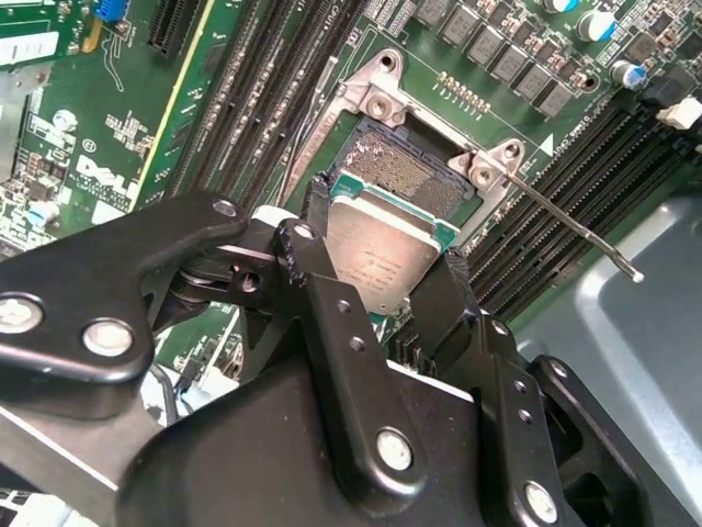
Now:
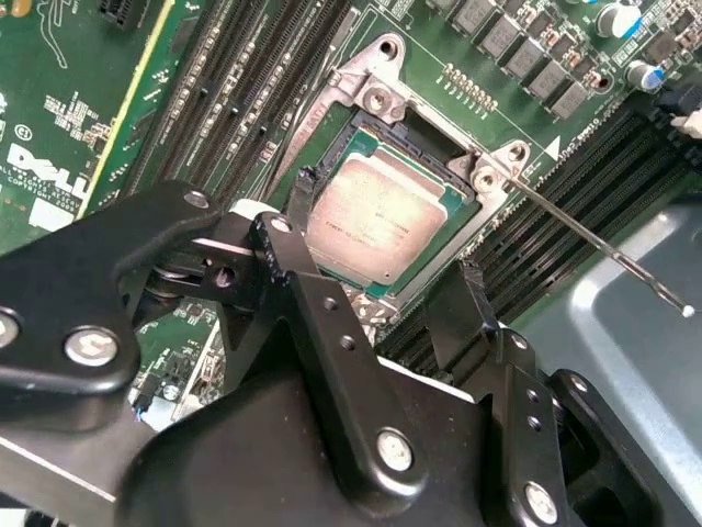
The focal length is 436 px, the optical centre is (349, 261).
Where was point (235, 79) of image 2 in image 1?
[258, 94]
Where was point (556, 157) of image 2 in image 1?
[551, 153]
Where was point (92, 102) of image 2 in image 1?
[142, 118]
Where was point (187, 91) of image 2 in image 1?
[218, 106]
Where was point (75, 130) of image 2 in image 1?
[129, 142]
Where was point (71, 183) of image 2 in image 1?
[126, 187]
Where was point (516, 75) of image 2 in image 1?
[503, 79]
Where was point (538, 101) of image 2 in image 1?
[528, 102]
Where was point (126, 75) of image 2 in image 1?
[167, 93]
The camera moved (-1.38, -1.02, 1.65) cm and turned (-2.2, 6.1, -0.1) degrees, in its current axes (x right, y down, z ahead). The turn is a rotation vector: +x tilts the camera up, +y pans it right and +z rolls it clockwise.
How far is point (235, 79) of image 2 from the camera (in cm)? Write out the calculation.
In image 1: (258, 94)
Lens distortion: small
Without the rotation = (258, 94) rotated by (2.2, -6.1, 0.1) degrees = (207, 69)
Shift in x = 207 - 235 = -28 px
Pixels from centre = 207 - 349 = -142 px
Depth = (focal length * move right - pixels from centre * move ahead) / shift = (436 * (-1.38) - (-142) * 1.65) / (-28) = (-601.68 - (-234.3)) / (-28) = -367.38 / (-28) = 13.1 cm
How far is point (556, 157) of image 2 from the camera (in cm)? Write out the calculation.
In image 1: (551, 153)
Lens distortion: small
Without the rotation = (551, 153) rotated by (2.2, -6.1, 0.1) degrees = (499, 140)
Shift in x = 499 - 556 = -57 px
Pixels from centre = 499 - 349 = 150 px
Depth = (focal length * move right - pixels from centre * move ahead) / shift = (436 * (-1.38) - 150 * 1.65) / (-57) = (-601.68 - 247.5) / (-57) = -849.18 / (-57) = 14.9 cm
